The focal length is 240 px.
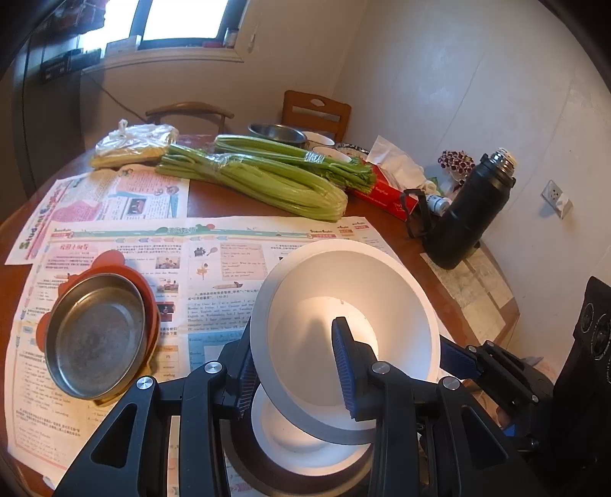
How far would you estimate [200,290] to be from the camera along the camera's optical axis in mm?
265

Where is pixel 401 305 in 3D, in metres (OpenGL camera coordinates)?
(0.065, -0.028, -0.142)

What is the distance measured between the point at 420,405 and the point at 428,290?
1.261ft

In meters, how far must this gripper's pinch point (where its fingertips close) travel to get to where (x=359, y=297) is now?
0.05

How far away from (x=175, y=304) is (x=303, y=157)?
388 mm

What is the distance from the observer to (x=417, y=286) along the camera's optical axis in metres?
0.14

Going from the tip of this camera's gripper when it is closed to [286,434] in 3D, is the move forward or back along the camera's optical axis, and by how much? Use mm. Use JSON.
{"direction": "forward", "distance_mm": 52}

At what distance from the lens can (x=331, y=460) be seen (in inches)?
5.61

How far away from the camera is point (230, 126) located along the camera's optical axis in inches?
46.13

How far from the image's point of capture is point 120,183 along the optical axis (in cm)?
34.2

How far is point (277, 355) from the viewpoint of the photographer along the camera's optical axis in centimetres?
12.8

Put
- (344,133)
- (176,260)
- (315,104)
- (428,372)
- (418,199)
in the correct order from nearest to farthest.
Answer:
(428,372) < (176,260) < (418,199) < (315,104) < (344,133)

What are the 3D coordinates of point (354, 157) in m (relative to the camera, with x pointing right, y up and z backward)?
(0.111, 0.215, -0.445)

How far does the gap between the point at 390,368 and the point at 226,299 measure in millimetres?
225

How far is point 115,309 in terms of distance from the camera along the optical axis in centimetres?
18.7

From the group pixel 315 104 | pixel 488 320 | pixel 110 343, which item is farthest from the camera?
pixel 315 104

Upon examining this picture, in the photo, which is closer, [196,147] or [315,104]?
[196,147]

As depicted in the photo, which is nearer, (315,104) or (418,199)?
(418,199)

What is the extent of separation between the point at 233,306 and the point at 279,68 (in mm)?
1374

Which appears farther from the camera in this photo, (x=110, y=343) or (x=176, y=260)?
(x=176, y=260)

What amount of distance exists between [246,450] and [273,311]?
126 millimetres

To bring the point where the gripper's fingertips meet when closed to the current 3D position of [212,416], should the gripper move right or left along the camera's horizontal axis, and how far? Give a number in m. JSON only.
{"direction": "left", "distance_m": 0.026}

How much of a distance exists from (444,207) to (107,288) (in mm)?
737

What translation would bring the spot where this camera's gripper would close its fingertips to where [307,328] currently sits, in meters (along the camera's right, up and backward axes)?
(0.004, -0.008, -0.016)

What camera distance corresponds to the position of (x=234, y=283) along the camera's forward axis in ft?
0.94

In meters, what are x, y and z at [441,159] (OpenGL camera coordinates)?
(0.482, 0.352, -0.653)

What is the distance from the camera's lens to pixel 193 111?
0.97 metres
